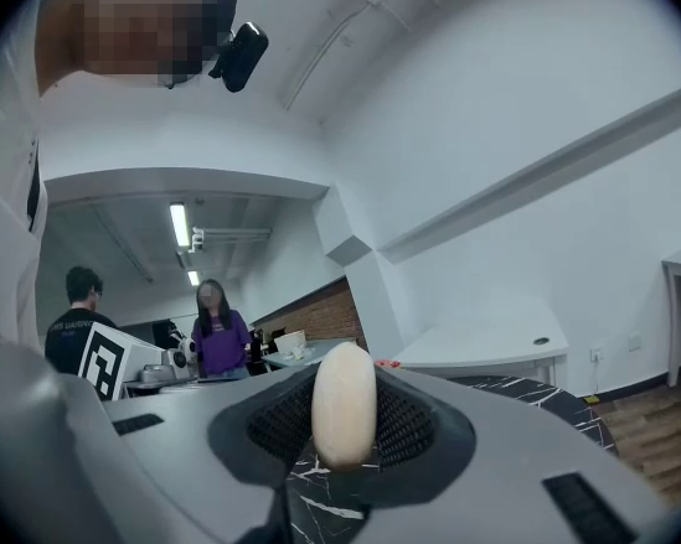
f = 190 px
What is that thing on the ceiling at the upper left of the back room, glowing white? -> A ceiling light.
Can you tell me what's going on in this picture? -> A gripper holds a pale, oval object over a dark marbled surface in a white-walled room, with people nearby and in the background.
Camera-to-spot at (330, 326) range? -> 2.40 meters
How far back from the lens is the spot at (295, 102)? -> 1.48 meters
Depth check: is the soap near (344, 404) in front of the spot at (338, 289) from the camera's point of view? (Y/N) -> Y
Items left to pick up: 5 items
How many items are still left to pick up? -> There are 5 items left to pick up.
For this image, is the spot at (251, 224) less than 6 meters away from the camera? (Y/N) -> Y
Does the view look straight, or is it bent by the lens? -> Bent, with wide-angle fisheye distortion.
